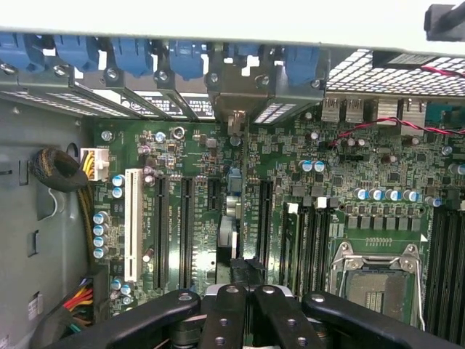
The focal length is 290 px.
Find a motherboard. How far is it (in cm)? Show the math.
Pixel: (331, 211)
Opposite edges: (95, 205), (432, 220)
Size in the image = sqrt((432 - 95)**2 + (220 - 205)**2) = 337 px
Real size ~ 27.3 cm
Distance from the camera = focal length * real size / size in the image = 290 * 27.3 / 337 = 23.5 cm
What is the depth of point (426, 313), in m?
0.237
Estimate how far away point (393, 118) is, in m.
0.170
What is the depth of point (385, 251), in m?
0.233
